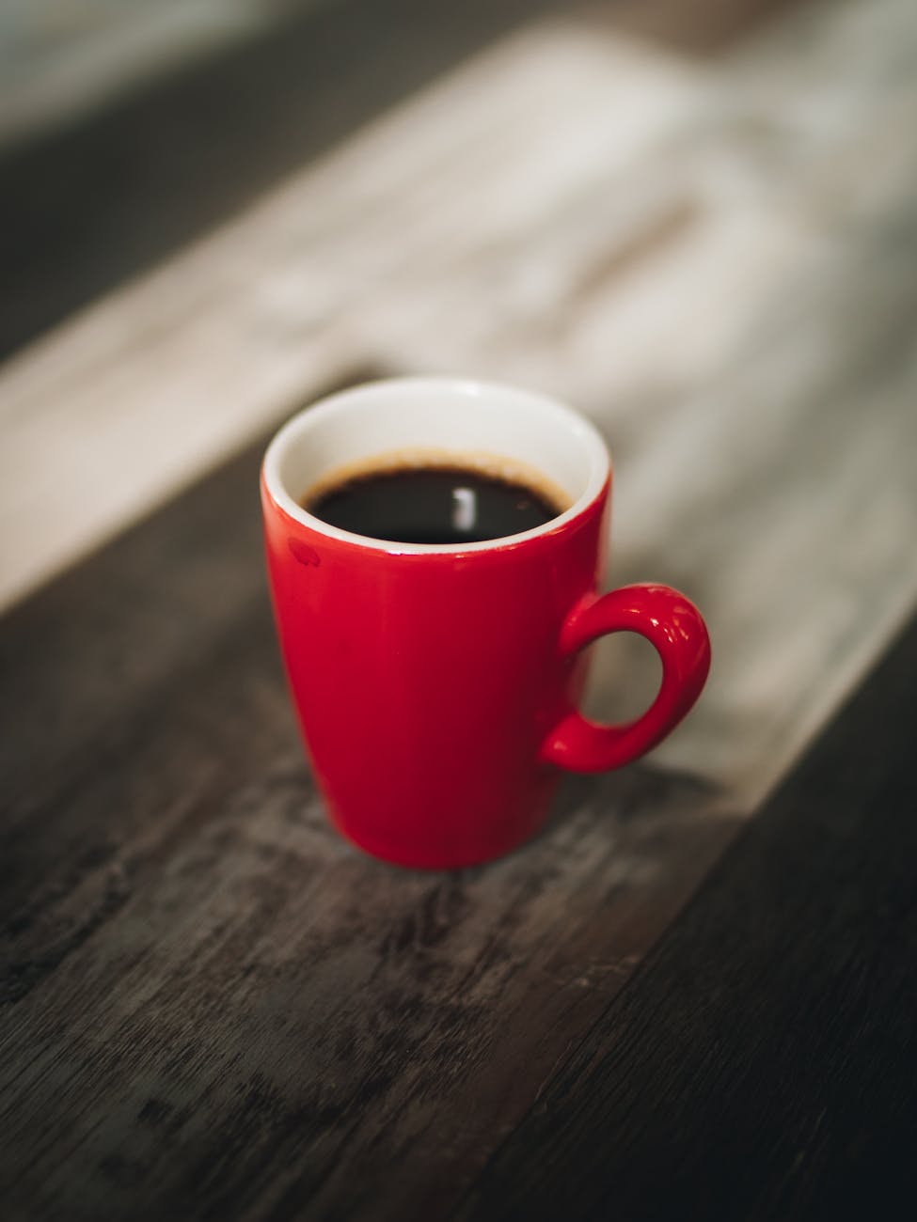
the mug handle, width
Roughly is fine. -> 3 centimetres.
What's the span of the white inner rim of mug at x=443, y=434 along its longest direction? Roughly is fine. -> 8 centimetres.
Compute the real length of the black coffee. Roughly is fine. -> 6 centimetres.
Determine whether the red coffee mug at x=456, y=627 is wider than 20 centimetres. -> No.
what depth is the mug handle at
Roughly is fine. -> 39 centimetres.
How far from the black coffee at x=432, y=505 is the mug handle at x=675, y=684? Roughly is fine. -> 8 centimetres.
